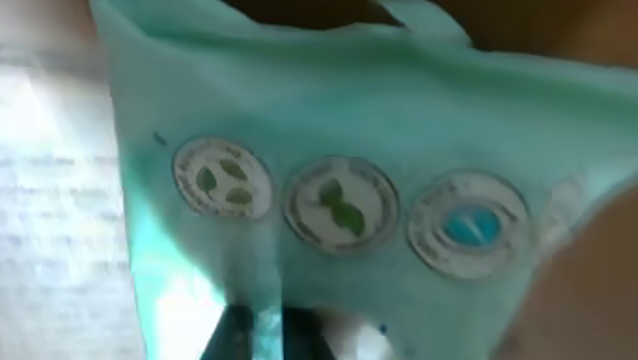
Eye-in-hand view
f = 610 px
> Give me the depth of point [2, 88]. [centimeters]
8.7
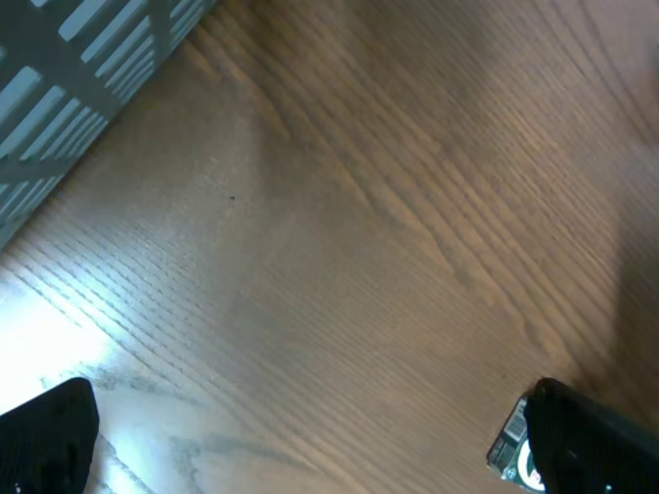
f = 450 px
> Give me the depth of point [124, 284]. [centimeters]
28.0
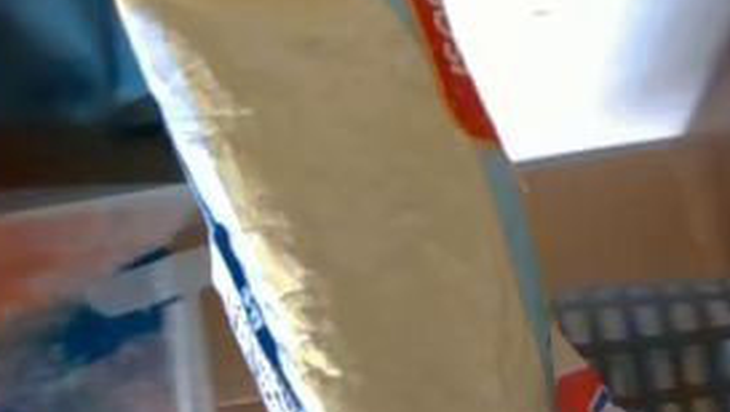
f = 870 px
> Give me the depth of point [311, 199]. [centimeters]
8.7
